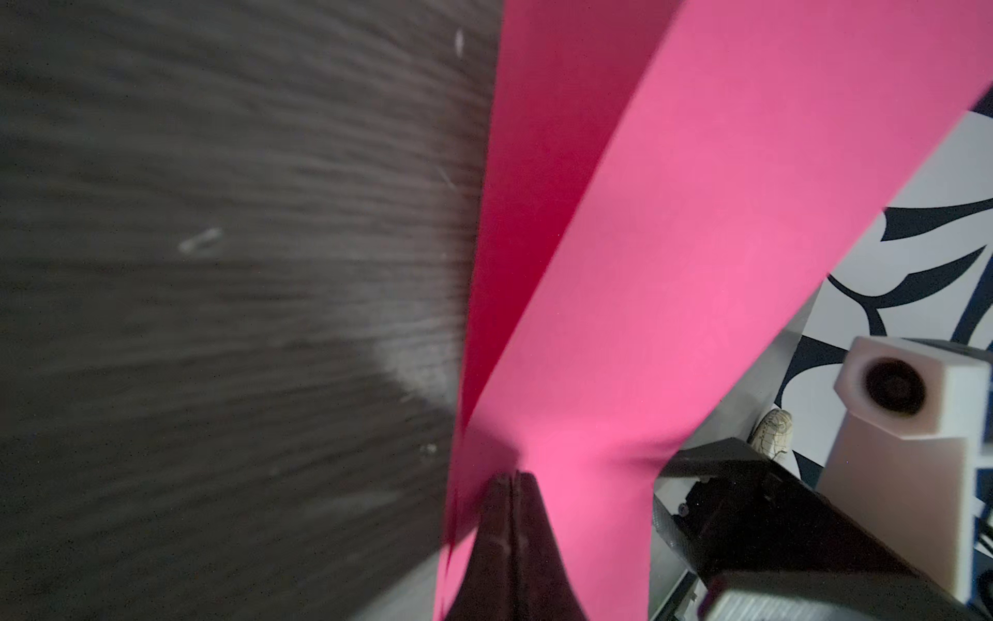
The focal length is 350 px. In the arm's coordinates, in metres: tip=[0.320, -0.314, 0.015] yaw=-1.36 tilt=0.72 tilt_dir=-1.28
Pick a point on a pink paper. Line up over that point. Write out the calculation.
Pink paper: pixel (791, 106)
Where the gripper would land: (502, 494)
Error right in the image: about 0.038 m
Error up in the image: about 0.089 m
Image right, in the arm's axes = (cos(yaw), sin(yaw)) = (cos(-1.36), sin(-1.36)) = (0.209, -0.978)
Image up, in the arm's axes = (-sin(yaw), cos(yaw)) = (0.978, 0.209)
Move = error right * image right + error up * image up = 0.038 * (0.209, -0.978) + 0.089 * (0.978, 0.209) = (0.095, -0.019) m
Goal = tip + move = (0.320, -0.314) + (0.095, -0.019) = (0.415, -0.333) m
Length of the move = sqrt(0.095^2 + (-0.019)^2) = 0.097 m
Lined up before moving (within 0.02 m)? 0.097 >= 0.02, so no
